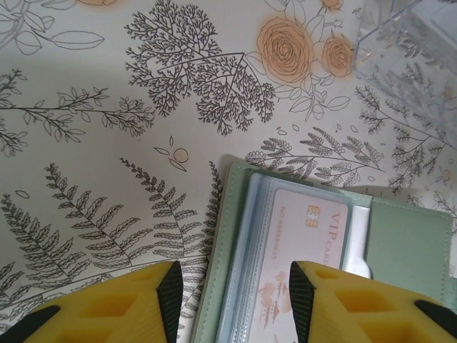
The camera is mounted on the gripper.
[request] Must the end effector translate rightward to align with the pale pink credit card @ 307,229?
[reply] Yes.
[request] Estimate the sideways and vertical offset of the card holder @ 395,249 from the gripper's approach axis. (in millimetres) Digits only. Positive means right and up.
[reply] (107, -53)
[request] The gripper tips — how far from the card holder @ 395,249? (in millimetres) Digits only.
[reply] 139
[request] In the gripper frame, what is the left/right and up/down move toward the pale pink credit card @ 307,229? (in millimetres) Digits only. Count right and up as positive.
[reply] (41, -25)
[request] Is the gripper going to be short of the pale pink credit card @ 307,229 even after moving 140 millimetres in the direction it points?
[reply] No.
